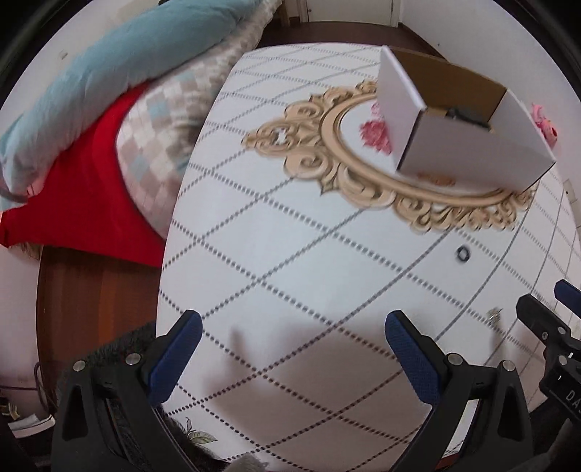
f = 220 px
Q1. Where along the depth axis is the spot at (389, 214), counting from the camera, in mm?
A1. 160 mm

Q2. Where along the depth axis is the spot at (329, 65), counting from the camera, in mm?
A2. 235 mm

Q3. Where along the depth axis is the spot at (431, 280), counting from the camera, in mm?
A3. 141 mm

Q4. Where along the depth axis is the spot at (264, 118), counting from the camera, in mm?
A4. 208 mm

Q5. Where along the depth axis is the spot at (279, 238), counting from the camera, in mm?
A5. 165 mm

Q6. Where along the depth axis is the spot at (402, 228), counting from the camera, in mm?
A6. 156 mm

